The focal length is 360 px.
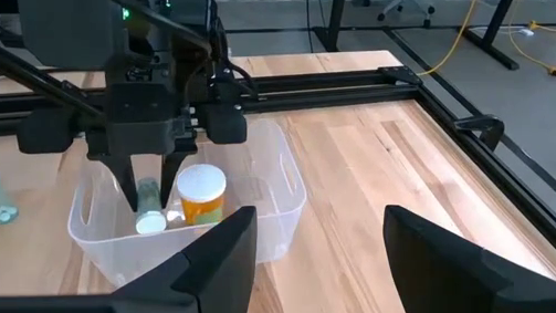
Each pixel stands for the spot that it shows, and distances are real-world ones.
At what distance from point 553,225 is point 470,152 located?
5.47 inches

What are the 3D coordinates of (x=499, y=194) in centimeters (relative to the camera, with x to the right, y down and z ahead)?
(28.3, 4.8, 44.2)

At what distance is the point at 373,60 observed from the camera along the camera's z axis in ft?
2.253

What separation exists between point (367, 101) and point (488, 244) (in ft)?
0.937

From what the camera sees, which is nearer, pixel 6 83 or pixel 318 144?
pixel 318 144

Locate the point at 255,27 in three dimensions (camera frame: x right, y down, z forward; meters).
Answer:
(-0.173, -1.034, 2.864)

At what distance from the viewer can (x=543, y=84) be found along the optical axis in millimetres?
2544

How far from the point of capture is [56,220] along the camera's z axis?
1.227 feet

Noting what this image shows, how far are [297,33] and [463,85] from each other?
130.9cm

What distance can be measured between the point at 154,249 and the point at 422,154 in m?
0.375

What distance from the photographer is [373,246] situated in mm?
374

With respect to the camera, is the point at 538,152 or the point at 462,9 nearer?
the point at 538,152

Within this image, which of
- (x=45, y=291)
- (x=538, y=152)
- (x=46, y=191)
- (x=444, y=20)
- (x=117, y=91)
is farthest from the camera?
(x=444, y=20)

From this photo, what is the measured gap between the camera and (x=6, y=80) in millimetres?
546

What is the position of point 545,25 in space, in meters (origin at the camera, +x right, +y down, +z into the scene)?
(2.703, -1.319, 3.470)

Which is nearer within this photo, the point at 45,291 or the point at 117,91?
the point at 117,91

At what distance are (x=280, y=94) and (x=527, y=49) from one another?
3379 mm

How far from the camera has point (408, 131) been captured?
0.532m

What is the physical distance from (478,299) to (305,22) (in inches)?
124.63

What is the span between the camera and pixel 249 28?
2.837m

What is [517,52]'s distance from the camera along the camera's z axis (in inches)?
115.28

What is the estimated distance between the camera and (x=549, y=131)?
82.48 inches

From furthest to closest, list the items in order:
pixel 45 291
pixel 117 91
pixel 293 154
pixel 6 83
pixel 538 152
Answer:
pixel 538 152 → pixel 6 83 → pixel 293 154 → pixel 45 291 → pixel 117 91
